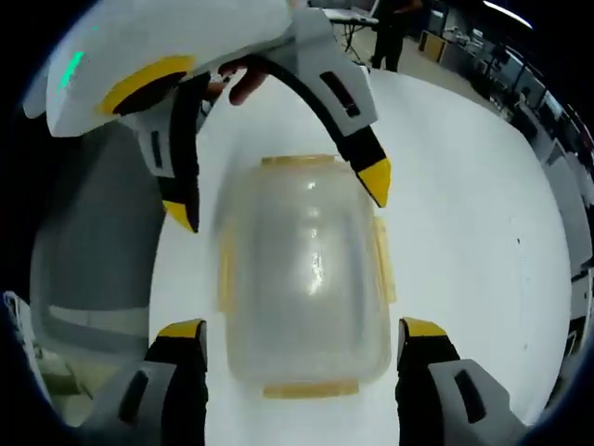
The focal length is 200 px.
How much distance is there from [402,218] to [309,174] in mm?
124

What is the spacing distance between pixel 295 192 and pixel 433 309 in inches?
8.29

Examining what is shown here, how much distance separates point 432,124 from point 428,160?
120 mm

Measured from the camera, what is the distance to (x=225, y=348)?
0.541 ft

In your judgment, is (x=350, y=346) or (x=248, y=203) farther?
(x=248, y=203)

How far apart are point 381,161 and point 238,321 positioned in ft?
0.608

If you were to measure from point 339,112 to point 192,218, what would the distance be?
0.403 feet

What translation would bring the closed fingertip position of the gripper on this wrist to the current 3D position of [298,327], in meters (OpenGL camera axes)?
(-0.012, -0.039, -0.045)

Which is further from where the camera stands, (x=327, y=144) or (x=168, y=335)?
(x=327, y=144)

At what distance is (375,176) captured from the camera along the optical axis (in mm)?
103

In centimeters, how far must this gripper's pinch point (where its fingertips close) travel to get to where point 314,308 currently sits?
5.5

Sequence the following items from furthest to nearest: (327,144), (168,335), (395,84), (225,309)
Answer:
(395,84) > (327,144) > (225,309) > (168,335)

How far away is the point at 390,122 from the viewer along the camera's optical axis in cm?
27.5

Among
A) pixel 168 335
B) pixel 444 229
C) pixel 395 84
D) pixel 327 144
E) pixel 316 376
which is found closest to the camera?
pixel 168 335

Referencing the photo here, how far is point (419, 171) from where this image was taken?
23.4cm

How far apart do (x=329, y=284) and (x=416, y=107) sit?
0.394m

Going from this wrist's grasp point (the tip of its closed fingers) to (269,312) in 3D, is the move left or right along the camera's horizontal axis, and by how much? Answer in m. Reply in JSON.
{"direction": "left", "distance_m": 0.040}

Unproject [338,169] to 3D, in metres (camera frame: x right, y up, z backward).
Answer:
(0.049, 0.074, -0.236)

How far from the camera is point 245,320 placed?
0.177 metres

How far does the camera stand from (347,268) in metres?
0.192

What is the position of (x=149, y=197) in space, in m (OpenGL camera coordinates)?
(-0.214, 0.045, -0.221)

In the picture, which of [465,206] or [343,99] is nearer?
[343,99]

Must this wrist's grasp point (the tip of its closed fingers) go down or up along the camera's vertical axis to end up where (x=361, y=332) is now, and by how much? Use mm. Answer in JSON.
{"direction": "down", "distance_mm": 46}

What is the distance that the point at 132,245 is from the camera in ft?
0.622

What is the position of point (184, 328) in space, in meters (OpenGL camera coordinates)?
(-0.058, -0.051, -0.079)

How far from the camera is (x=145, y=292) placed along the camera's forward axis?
0.197m

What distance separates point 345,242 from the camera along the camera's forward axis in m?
0.202
